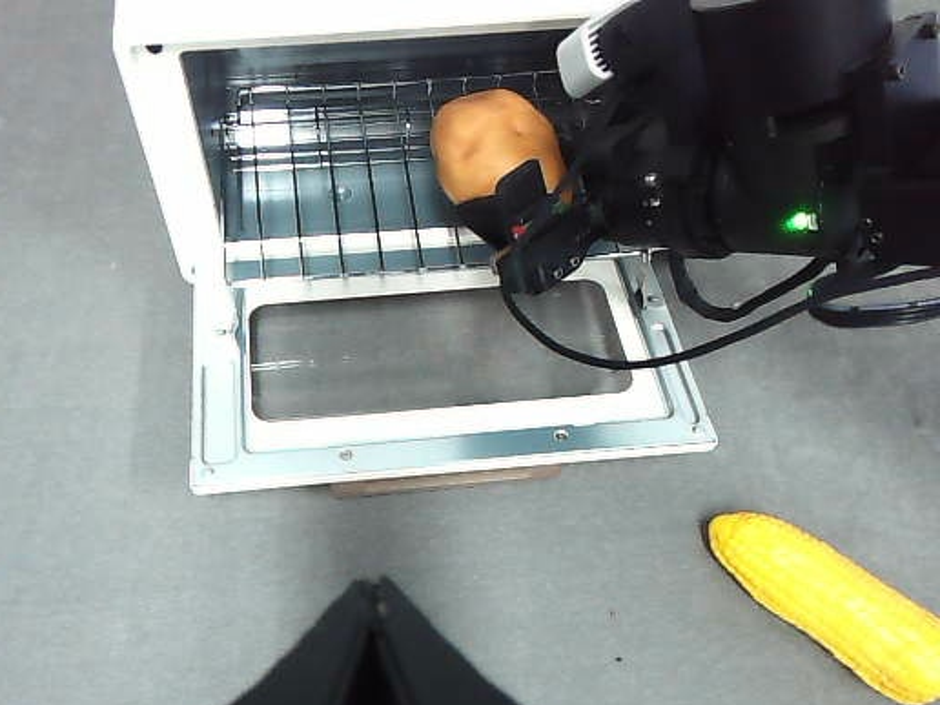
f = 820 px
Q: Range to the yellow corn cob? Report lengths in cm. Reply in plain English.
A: Estimated at 43.0 centimeters.
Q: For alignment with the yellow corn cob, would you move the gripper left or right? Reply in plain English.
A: Should be right.
